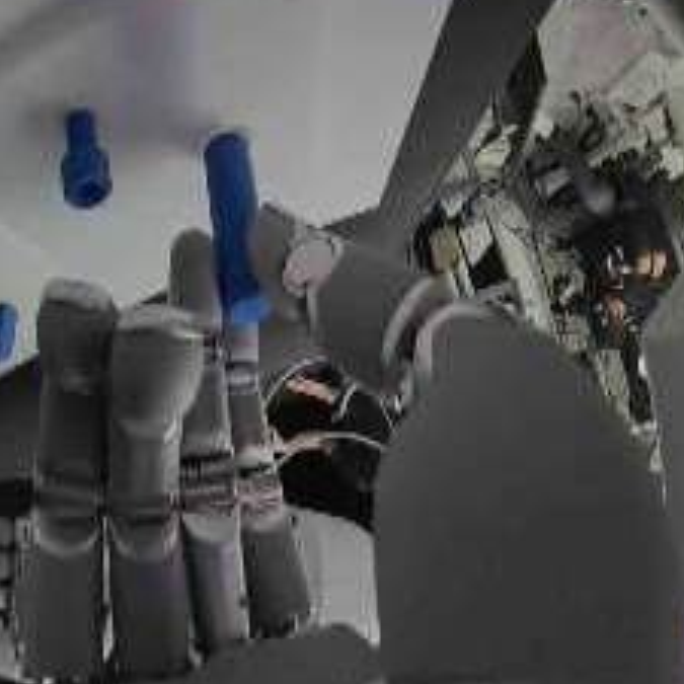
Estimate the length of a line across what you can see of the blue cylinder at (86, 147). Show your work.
Physical size ~ 2.2 cm
Endpoints: (86, 110), (86, 208)
Size in pixels = 208 - 110 = 98 px
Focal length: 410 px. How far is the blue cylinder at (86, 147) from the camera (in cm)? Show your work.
Distance = focal length * physical size / size in pixels = 410 * 2.2 / 98 = 9.2 cm
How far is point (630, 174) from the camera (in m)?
2.033
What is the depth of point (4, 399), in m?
0.246
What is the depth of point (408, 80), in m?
0.142
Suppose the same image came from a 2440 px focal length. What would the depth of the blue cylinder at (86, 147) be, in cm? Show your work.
Distance = focal length * physical size / size in pixels = 2440 * 2.2 / 98 = 54.8 cm
